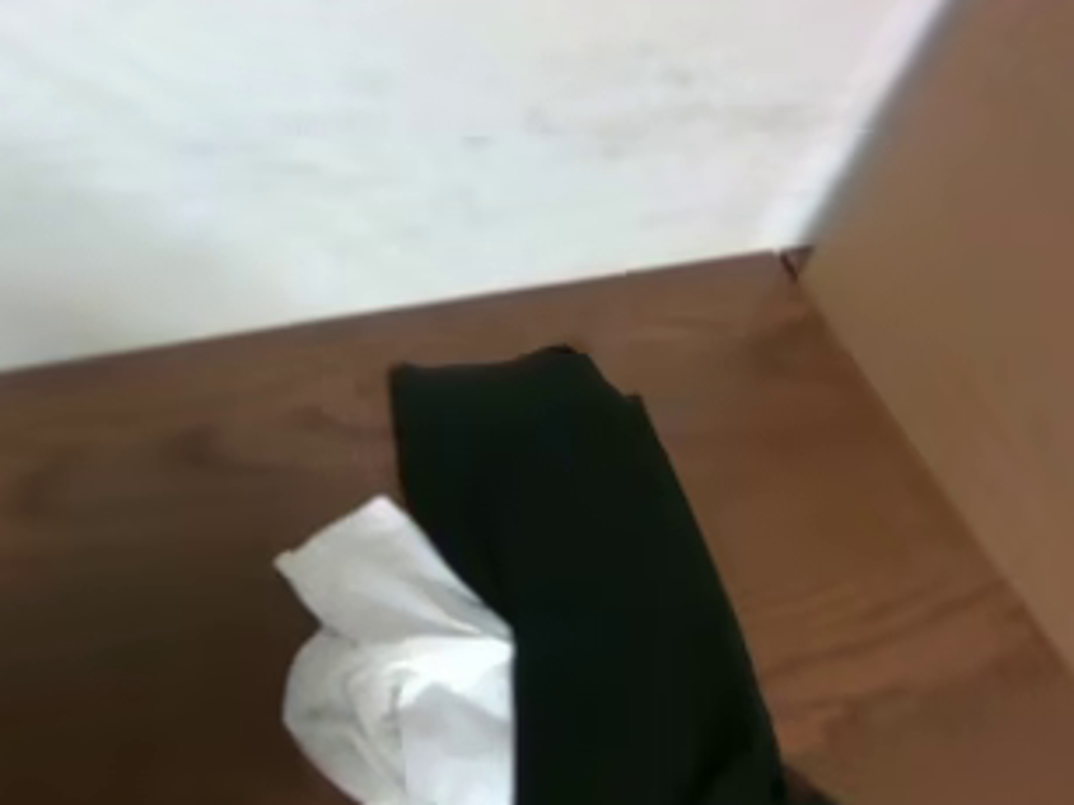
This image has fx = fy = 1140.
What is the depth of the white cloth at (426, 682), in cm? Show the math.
Actual size ≈ 11.2 cm
Endpoints: (288, 682), (509, 682)
Apparent size = 509 - 288 = 221 px
Distance from the camera = focal length * actual size / apparent size = 1140 * 11.2 / 221 = 57.8 cm
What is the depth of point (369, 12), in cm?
55.2
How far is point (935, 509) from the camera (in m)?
0.724
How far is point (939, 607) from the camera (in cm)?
68.1
